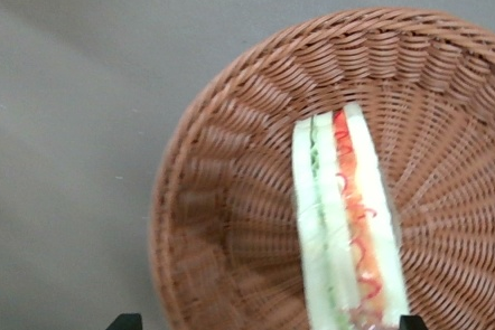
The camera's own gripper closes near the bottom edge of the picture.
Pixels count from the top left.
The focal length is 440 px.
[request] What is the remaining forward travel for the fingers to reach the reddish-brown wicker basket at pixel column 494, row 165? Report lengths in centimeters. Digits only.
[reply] 14.8
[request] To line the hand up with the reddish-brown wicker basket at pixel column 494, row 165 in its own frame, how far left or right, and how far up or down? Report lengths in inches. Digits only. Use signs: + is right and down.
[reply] +5.7, -1.6
